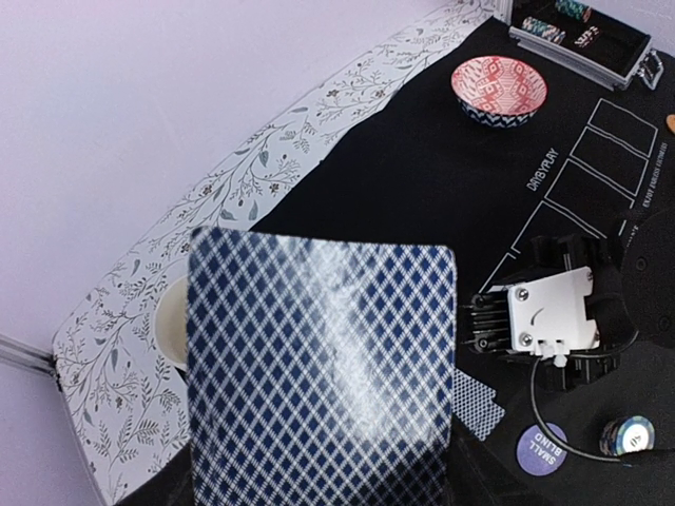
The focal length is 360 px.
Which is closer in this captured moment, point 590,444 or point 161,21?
point 590,444

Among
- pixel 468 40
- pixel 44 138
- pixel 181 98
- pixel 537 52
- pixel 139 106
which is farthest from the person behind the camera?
pixel 468 40

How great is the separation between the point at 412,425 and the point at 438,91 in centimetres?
47.9

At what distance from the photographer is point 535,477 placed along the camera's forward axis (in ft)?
0.75

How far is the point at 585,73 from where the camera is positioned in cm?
40.3

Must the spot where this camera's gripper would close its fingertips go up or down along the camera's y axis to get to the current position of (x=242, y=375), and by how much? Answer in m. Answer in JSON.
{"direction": "up", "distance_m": 0.026}

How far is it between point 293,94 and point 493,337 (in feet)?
1.54

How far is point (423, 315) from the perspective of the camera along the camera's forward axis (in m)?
0.08

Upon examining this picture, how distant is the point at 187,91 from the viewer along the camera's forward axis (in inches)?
15.95

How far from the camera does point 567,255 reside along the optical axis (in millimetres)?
204

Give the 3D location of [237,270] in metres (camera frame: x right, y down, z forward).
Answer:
(-0.020, 0.004, 0.072)

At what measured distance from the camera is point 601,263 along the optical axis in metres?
0.21

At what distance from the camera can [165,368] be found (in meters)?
0.37

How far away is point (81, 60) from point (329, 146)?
32.9cm

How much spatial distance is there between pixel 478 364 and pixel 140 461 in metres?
0.38

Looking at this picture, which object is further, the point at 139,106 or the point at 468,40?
the point at 468,40

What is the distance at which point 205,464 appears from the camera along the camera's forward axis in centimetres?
6.2

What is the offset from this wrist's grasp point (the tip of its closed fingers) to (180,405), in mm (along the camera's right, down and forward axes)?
(-170, 121, 253)

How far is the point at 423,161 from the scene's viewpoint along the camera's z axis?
15.96 inches

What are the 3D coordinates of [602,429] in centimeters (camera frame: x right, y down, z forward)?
(23.6, 15.9, 22.7)

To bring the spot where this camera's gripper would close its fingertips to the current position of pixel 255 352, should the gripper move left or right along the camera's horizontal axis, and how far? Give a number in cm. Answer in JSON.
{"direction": "left", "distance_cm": 1.6}

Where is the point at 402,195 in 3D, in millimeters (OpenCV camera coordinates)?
(75, -59, 392)

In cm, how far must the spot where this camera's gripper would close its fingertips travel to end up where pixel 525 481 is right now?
25.5

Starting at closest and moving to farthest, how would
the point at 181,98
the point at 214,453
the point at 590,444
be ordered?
the point at 214,453
the point at 590,444
the point at 181,98

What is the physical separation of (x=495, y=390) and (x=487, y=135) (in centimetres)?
29.5

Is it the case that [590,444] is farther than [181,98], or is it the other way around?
[181,98]

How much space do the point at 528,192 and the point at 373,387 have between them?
357 mm
